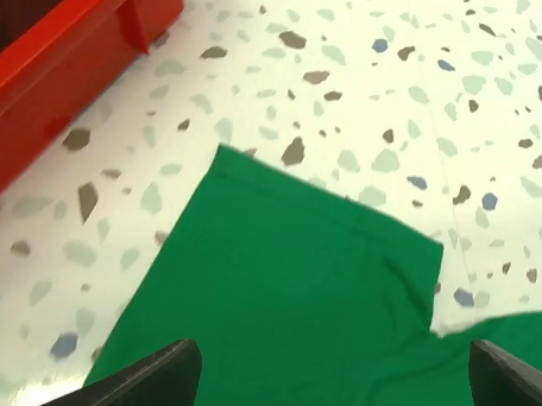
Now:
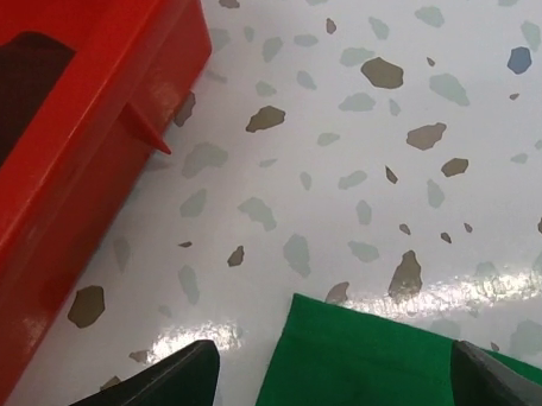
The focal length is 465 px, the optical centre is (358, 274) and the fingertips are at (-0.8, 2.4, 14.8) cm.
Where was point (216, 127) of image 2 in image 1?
[181, 52]
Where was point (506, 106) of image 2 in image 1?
[369, 68]
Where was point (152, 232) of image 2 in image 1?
[129, 103]
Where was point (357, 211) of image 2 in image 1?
[266, 111]
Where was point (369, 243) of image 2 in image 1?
[272, 129]
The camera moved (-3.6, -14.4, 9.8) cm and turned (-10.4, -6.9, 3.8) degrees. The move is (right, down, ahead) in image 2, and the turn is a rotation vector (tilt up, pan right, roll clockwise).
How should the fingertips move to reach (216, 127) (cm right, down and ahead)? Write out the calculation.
Match in image 1: (181, 52)
Lens distortion: small
With the camera's turn undone = (181, 52) rotated by (10.4, 6.9, -3.8) degrees = (209, -38)
Shift in y = -38 − 127 = -165 px
Pixels from centre = -38 − 274 = -312 px
Depth = (focal length × move down − pixels from centre × move ahead) / shift = (465 × (-14.4) − (-312) × 9.8) / (-165) = (-6696 − (-3057.6)) / (-165) = -3638.4 / (-165) = 22.1 cm
Right of the camera = (x − centre x) × depth / focal length = (216 − 358) × 22.1 / 465 = -6.7 cm
Down from the camera = (y − centre y) × depth / focal length = (127 − 274) × 22.1 / 465 = -7.0 cm
From the fingertips = (right, down, depth) − fingertips = (-6.7, -7.0, 22.1) − (-0.8, 2.4, 14.8) = (-5.9, -9.4, 7.3) cm
Is that point where the fingertips would close? no
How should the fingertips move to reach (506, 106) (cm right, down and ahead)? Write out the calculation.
Match in image 1: (369, 68)
Lens distortion: small
With the camera's turn undone = (369, 68) rotated by (10.4, 6.9, -3.8) degrees = (411, -48)
Shift in y = -48 − 106 = -154 px
Pixels from centre = -48 − 274 = -322 px
Depth = (focal length × move down − pixels from centre × move ahead) / shift = (465 × (-14.4) − (-322) × 9.8) / (-154) = (-6696 − (-3155.6)) / (-154) = -3540.4 / (-154) = 23.0 cm
Right of the camera = (x − centre x) × depth / focal length = (506 − 358) × 23.0 / 465 = 7.3 cm
Down from the camera = (y − centre y) × depth / focal length = (106 − 274) × 23.0 / 465 = -8.3 cm
From the fingertips = (right, down, depth) − fingertips = (7.3, -8.3, 23.0) − (-0.8, 2.4, 14.8) = (8.1, -10.7, 8.2) cm
Is that point where the fingertips would close? no
